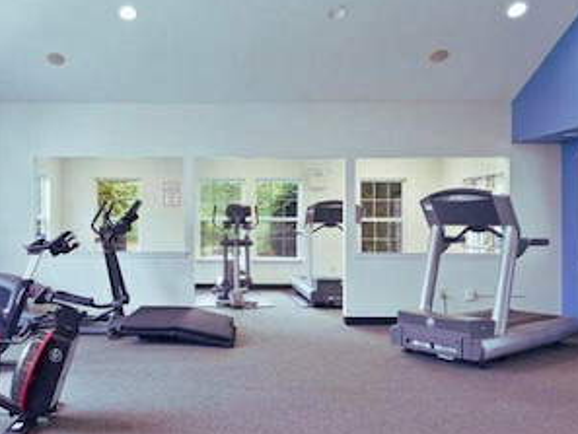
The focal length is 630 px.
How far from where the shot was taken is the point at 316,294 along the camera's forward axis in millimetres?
8609

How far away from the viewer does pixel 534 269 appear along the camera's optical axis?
7.13m

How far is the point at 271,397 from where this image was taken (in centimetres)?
429

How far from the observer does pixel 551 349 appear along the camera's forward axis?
5.98m

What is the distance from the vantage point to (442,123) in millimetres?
7161

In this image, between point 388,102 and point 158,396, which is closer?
point 158,396

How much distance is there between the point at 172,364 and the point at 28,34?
11.3ft

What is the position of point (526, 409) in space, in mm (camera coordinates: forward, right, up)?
(4091, 1536, -1253)

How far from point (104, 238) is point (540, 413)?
4585 millimetres

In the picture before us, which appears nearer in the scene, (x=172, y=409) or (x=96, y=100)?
(x=172, y=409)

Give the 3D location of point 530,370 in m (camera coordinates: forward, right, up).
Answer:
(5.16, 1.97, -1.26)

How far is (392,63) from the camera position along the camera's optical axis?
653 centimetres

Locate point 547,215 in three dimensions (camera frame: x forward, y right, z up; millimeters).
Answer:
(7176, 2903, 13)

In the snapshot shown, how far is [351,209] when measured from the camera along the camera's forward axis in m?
7.27

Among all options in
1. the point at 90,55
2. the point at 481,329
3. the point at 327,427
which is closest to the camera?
the point at 327,427

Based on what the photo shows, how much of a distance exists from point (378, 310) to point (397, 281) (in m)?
0.40

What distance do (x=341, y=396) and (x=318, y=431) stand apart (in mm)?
762

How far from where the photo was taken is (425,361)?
545cm

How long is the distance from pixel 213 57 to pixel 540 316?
4110 millimetres

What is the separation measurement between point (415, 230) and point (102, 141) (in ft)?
17.7

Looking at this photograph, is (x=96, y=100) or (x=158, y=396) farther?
(x=96, y=100)

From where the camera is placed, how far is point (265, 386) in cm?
460

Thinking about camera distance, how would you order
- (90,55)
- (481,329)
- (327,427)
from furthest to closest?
(90,55) → (481,329) → (327,427)
